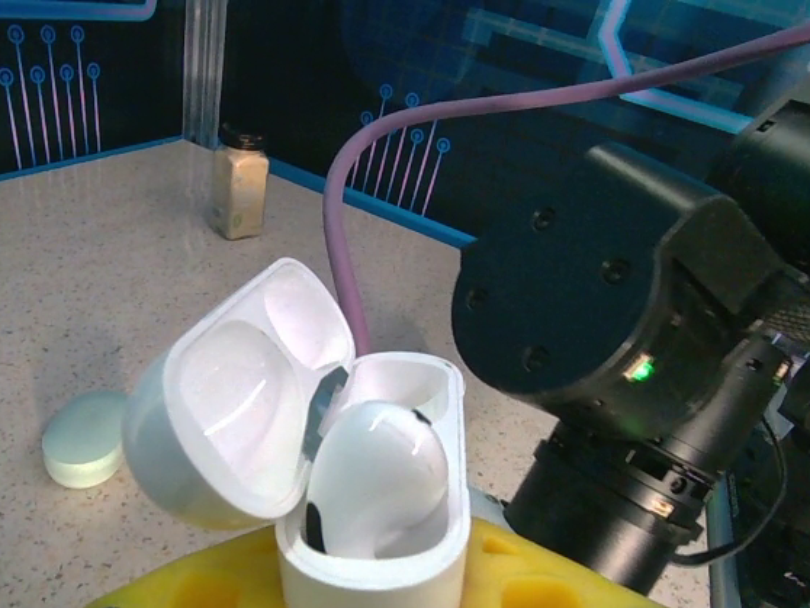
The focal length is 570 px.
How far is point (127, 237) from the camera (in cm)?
53.7
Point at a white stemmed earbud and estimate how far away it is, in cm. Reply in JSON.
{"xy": [378, 482], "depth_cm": 5.8}
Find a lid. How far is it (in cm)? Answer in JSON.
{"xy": [240, 138], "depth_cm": 52.2}
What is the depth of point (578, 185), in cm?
14.5
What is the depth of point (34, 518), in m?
0.286
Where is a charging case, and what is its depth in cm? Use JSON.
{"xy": [230, 414], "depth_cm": 6.1}
